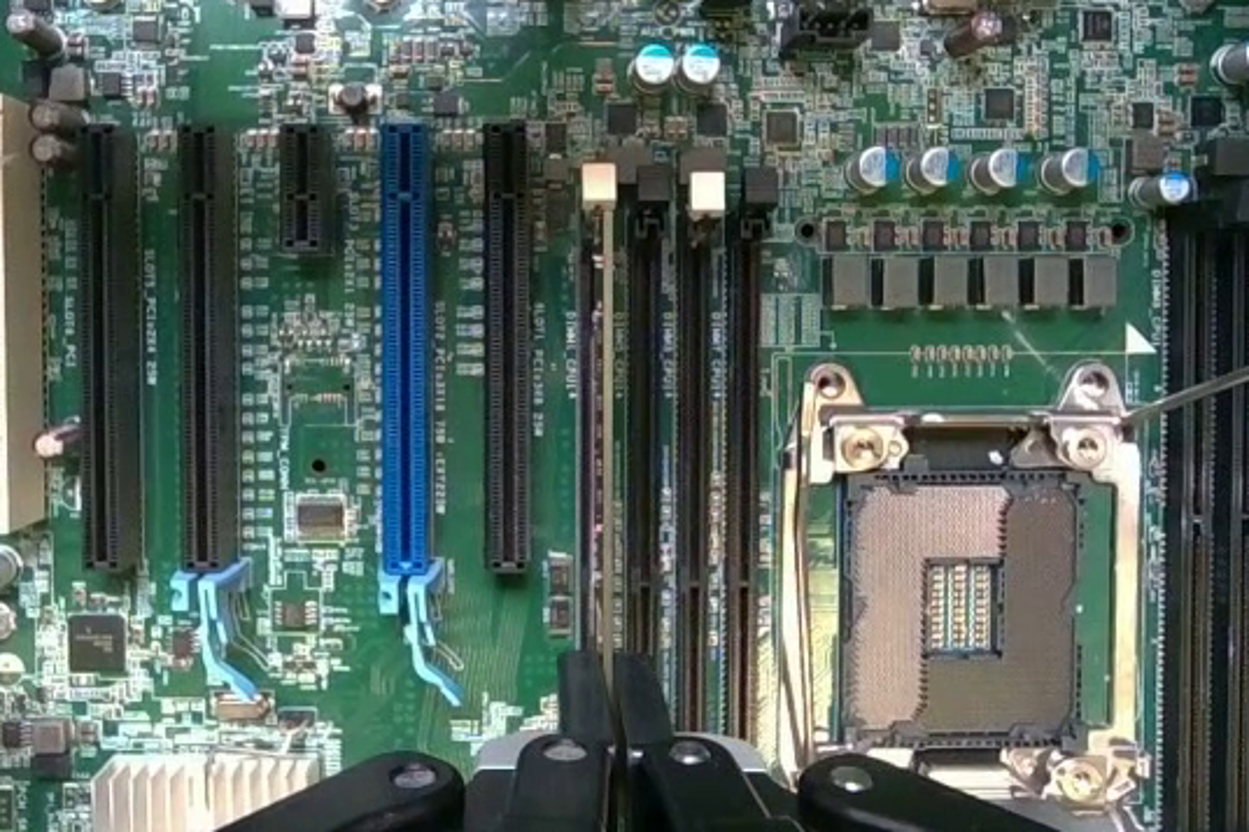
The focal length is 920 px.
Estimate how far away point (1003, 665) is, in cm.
19.4
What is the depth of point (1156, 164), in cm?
19.2
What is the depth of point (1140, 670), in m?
0.20
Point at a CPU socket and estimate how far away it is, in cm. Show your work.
Pixel: (951, 595)
Edges: (778, 590), (1137, 586)
Span in the image = √((1137 − 778)² + (590 − 586)²) = 359 px
Real span ≈ 7.8 cm
Depth = focal length × real span / span in the image = 920 × 7.8 / 359 = 20.0 cm
